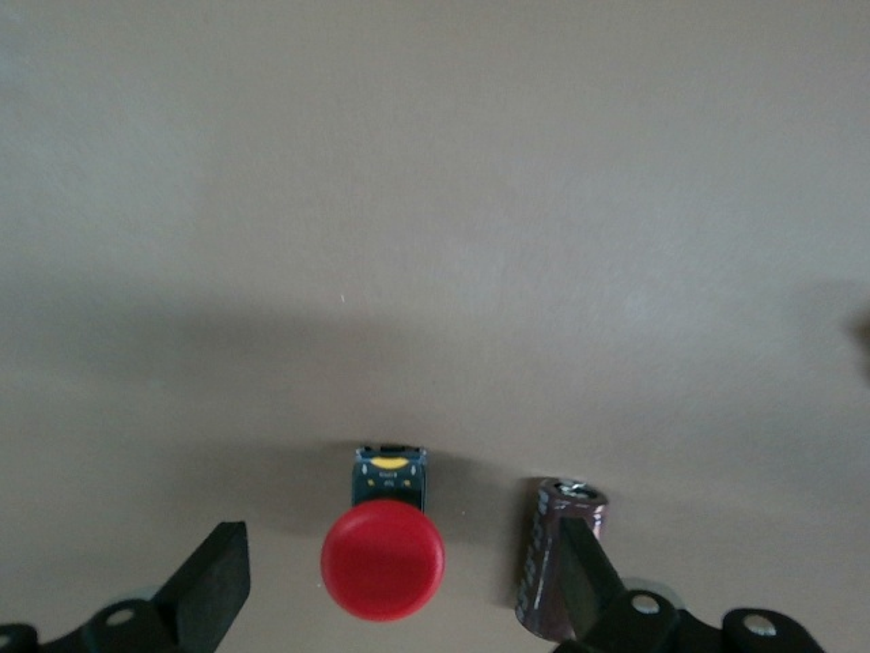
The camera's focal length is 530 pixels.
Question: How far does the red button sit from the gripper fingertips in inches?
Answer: 0.4in.

